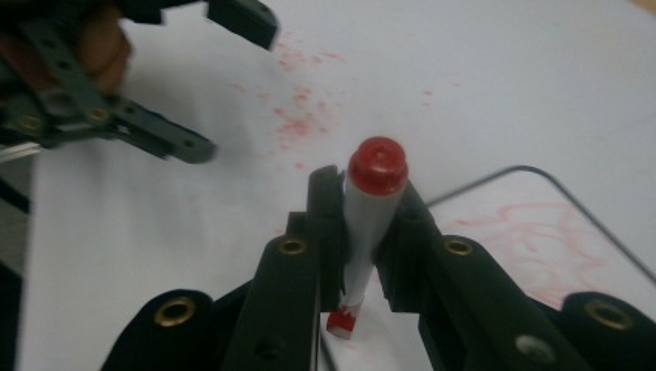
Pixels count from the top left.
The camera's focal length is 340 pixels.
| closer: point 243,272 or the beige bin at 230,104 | not in frame |
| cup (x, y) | not in view |
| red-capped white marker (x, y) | 372,209 |
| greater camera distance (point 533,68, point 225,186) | point 533,68 |
